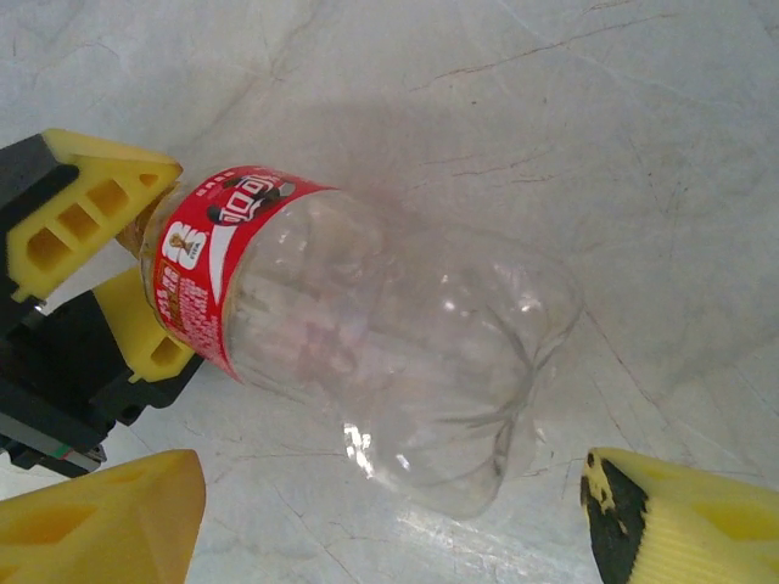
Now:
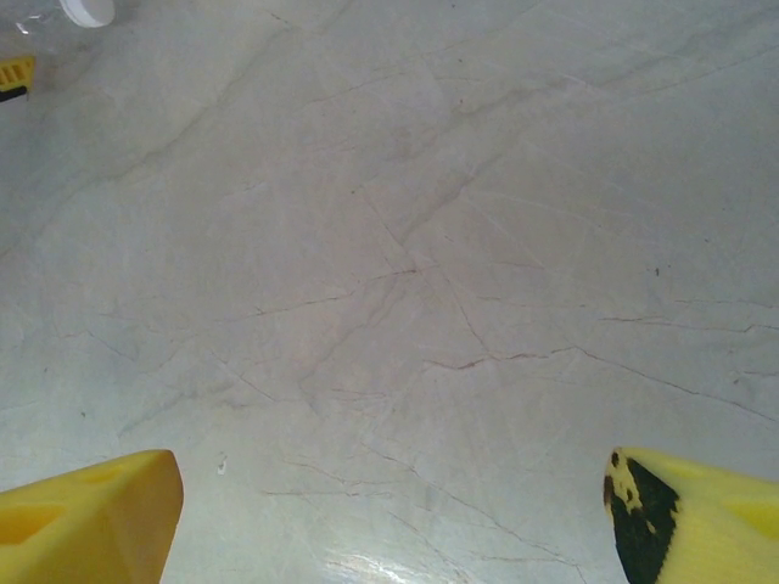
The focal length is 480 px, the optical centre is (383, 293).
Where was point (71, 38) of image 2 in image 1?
out of view
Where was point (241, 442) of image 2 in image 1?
out of view
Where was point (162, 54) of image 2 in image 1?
out of view
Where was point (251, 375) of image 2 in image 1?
[343, 552]
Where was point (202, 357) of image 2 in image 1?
[264, 495]
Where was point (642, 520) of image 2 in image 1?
on the gripper
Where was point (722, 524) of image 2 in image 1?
on the gripper
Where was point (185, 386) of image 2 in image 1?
[241, 530]
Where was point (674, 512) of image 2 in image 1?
on the gripper
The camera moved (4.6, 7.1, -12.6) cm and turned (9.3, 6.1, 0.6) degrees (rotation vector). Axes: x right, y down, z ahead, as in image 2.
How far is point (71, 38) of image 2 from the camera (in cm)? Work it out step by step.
Same point in image 1: out of view, so can't triangulate
Estimated depth ≈ 41.8 cm
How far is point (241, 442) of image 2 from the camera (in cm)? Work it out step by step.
Same point in image 1: out of view, so can't triangulate
Estimated depth ≈ 27.2 cm
